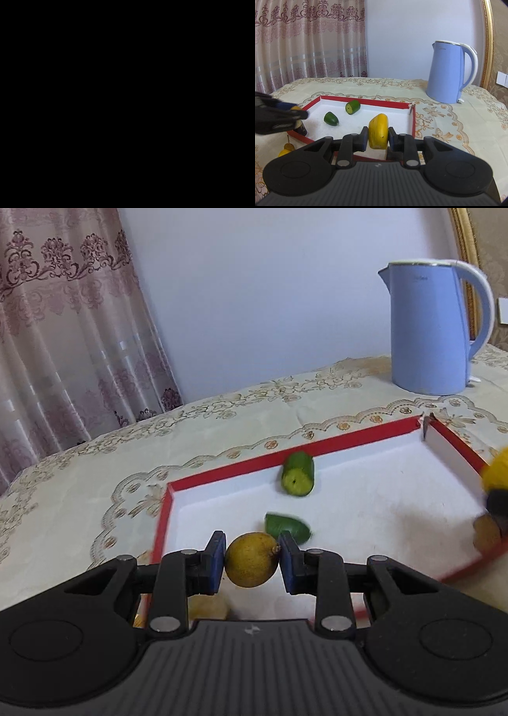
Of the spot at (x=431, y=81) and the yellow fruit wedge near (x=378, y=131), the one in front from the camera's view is the yellow fruit wedge near (x=378, y=131).
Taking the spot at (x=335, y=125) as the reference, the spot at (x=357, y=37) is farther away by 93.0 cm.
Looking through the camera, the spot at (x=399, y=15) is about 96.1 cm away.
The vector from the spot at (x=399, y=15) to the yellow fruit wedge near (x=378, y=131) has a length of 124.7 cm.
